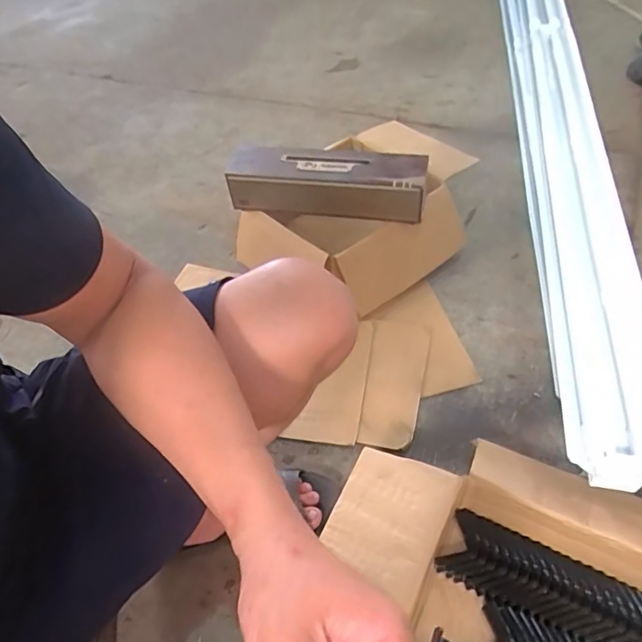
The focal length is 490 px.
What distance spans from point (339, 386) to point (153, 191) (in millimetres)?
1067

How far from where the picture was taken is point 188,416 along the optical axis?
0.34 metres

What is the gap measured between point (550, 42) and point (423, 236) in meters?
0.99

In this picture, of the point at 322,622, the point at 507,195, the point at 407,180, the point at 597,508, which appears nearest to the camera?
the point at 322,622

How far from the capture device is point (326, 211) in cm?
97.5

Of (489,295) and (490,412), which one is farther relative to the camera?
(489,295)

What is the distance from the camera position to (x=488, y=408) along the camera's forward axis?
0.82 m

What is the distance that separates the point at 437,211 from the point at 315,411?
1.644 feet

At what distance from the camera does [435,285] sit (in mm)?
1025

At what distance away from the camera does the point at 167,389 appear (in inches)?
13.48

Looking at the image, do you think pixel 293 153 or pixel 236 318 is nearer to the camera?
pixel 236 318

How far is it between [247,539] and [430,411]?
23.03 inches

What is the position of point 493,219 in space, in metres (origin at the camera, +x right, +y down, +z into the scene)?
(0.411, -0.242, 1.162)

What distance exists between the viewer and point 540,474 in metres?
0.66

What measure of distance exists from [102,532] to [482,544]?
478mm

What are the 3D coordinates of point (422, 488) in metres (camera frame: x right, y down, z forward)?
(0.123, 0.205, 0.597)

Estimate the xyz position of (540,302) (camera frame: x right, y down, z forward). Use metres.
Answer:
(0.419, -0.035, 0.934)

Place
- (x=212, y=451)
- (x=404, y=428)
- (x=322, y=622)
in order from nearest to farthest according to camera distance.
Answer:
(x=322, y=622) → (x=212, y=451) → (x=404, y=428)

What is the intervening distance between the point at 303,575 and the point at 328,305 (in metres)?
0.23

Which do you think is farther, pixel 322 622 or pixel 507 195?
pixel 507 195

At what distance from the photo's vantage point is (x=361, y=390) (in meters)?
0.85

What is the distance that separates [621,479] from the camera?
0.56 metres

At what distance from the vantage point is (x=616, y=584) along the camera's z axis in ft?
2.01
